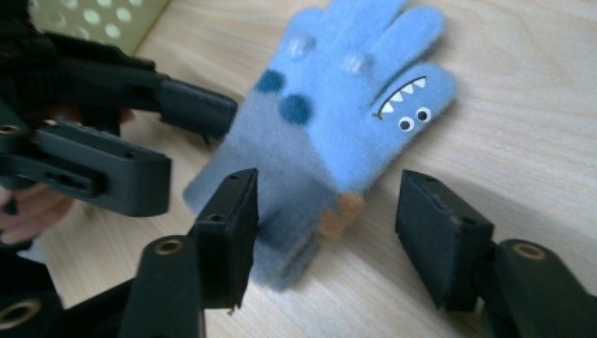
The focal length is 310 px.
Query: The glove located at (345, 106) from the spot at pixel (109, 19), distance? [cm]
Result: 20 centimeters
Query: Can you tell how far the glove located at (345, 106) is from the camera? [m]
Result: 0.12 meters
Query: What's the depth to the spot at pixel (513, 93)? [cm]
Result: 11 centimeters
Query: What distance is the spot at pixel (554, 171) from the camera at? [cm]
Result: 10 centimeters
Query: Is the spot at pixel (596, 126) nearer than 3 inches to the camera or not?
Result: no
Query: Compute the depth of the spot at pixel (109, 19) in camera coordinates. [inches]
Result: 9 inches
